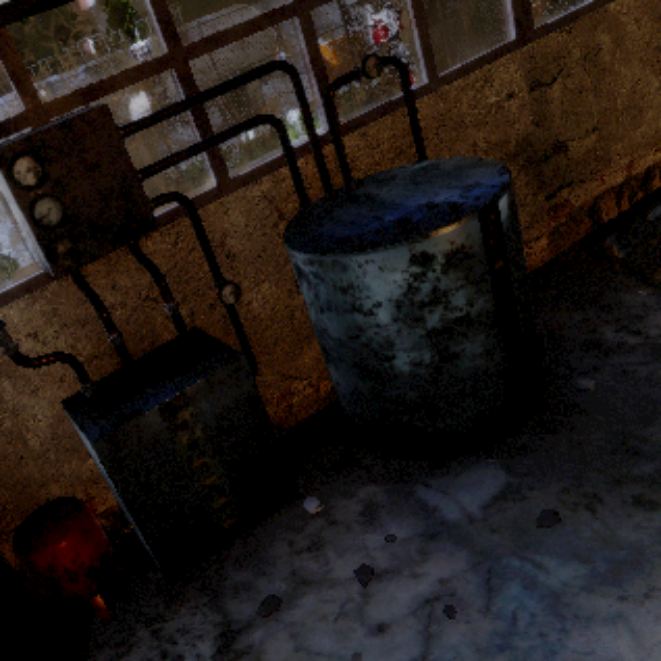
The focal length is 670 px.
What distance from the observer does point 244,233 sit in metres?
6.33

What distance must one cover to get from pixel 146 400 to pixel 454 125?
454 cm

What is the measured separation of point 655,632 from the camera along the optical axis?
4.30 meters

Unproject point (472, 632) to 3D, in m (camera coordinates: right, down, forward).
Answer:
(0.92, 2.05, 4.57)

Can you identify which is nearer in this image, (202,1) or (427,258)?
(427,258)

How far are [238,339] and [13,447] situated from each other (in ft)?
7.41

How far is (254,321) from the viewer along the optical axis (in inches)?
261

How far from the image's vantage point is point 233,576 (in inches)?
218

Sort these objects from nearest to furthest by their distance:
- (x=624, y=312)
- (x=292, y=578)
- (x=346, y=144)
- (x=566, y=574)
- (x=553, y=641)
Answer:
(x=553, y=641)
(x=566, y=574)
(x=292, y=578)
(x=346, y=144)
(x=624, y=312)

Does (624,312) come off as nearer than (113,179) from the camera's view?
No

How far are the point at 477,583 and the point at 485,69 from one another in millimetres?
5377

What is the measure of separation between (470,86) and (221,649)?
612 centimetres

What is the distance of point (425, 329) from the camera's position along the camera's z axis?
18.1 feet

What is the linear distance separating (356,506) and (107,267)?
3040mm

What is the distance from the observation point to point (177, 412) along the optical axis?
17.1 ft

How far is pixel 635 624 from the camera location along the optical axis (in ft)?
14.4

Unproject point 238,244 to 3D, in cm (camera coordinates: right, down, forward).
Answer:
(-92, -81, 632)

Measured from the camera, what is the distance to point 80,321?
5588 mm

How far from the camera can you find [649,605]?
4465mm

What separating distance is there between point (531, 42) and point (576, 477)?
495cm

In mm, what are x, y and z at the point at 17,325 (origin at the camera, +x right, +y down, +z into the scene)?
(-2642, -36, 5288)

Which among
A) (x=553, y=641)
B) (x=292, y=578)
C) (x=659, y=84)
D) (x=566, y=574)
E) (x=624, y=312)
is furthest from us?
(x=659, y=84)

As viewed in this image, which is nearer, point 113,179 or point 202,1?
point 113,179
